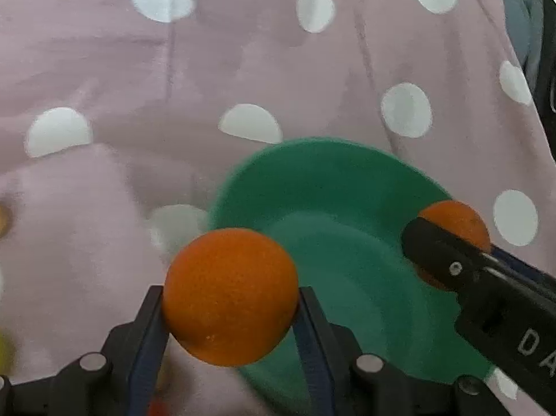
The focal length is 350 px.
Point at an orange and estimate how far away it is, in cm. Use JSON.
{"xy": [229, 302], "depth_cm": 9.8}
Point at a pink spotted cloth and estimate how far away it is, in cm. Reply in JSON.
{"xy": [80, 55], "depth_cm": 28.6}
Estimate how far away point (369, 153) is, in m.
0.26
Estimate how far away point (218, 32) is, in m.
0.34
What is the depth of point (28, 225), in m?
0.26
